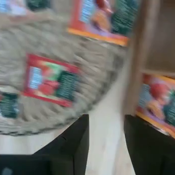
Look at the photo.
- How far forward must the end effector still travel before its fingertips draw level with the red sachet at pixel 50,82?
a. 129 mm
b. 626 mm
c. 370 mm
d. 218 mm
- a
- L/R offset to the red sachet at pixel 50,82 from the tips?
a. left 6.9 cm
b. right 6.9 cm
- a
